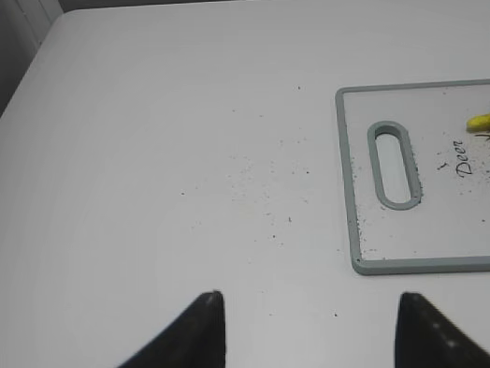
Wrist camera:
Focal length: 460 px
Question: is the gripper right of the cutting board at pixel <441, 199>
Reply YES or NO.
Answer: NO.

Question: How much farther forward along the gripper's axis is the cutting board at pixel <441, 199> than the fingertips? Report lengths in m.
Answer: 0.279 metres.

